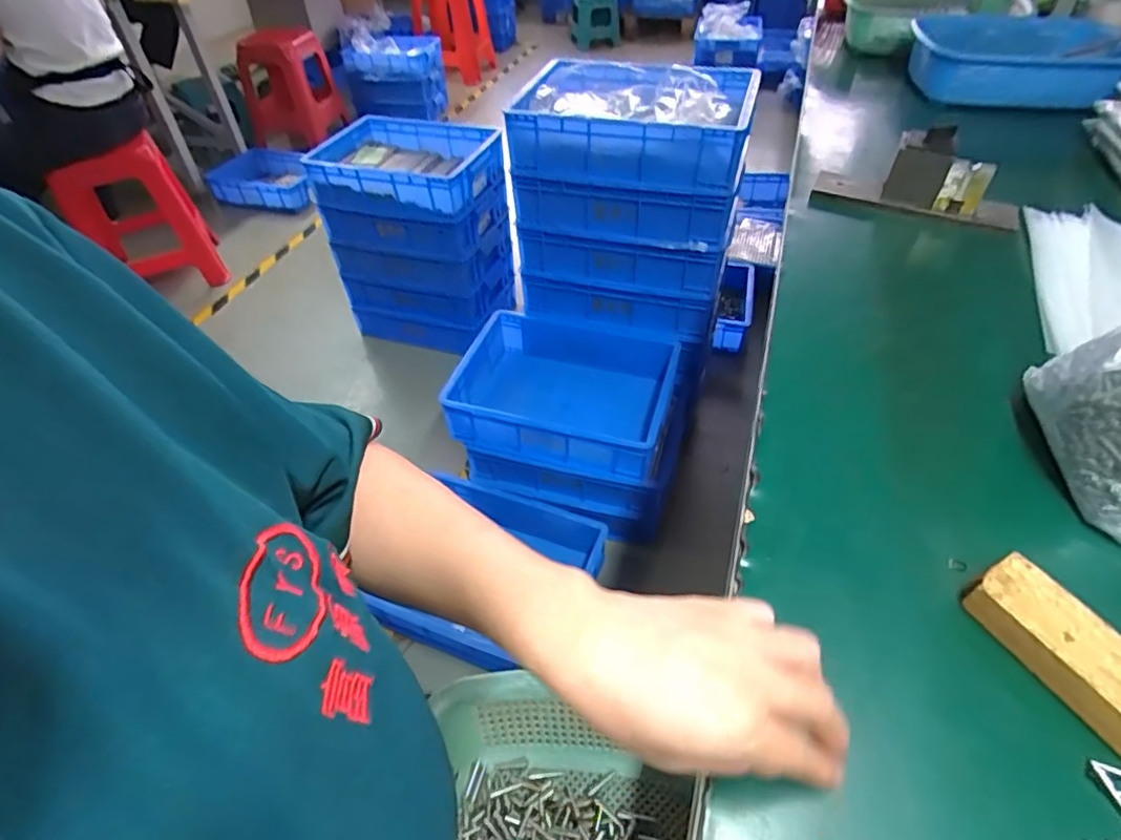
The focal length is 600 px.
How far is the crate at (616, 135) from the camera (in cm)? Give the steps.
Edge pixels: (504, 113), (751, 128)
Real size ≈ 44.8 cm
Size in pixels = √((751 − 504)² + (128 − 113)²) = 247 px
Distance from the camera = focal length × real size / size in pixels = 600 × 44.8 / 247 = 108.8 cm
